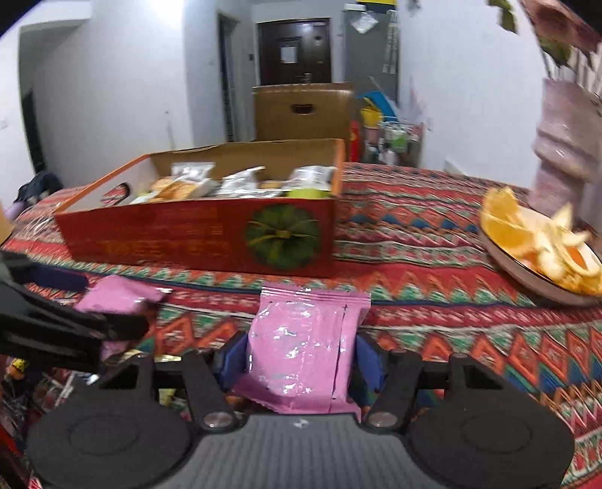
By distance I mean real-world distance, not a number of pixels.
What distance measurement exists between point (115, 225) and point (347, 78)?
2736 millimetres

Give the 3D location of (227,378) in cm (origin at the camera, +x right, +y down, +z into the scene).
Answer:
(-2.7, 3.8, 9.3)

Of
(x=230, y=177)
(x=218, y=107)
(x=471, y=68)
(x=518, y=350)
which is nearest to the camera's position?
(x=518, y=350)

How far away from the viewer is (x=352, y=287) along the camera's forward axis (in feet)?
0.689

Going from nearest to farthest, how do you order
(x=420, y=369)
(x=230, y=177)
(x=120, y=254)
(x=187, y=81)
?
(x=420, y=369), (x=120, y=254), (x=230, y=177), (x=187, y=81)

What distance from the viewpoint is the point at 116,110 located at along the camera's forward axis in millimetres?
2110

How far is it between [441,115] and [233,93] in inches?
114.02

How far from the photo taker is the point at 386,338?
0.559ft

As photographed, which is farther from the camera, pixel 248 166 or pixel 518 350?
pixel 248 166

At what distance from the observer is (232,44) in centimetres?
263.8

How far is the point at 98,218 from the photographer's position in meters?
0.209

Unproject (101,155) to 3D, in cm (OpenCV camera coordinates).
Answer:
(-237.8, -137.2, 246.1)

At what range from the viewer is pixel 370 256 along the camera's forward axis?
9.49 inches

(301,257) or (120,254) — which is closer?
(301,257)

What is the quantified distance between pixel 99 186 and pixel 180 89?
2470 mm

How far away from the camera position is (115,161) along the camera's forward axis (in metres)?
2.497

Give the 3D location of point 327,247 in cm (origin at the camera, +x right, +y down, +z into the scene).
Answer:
(1.8, -1.8, 20.2)

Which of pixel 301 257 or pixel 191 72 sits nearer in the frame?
pixel 301 257

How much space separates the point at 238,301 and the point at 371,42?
2.828 m

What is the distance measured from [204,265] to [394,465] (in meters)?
0.217

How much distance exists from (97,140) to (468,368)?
144.51 inches

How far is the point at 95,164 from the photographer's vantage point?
2.533 metres

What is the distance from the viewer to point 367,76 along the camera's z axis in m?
2.135
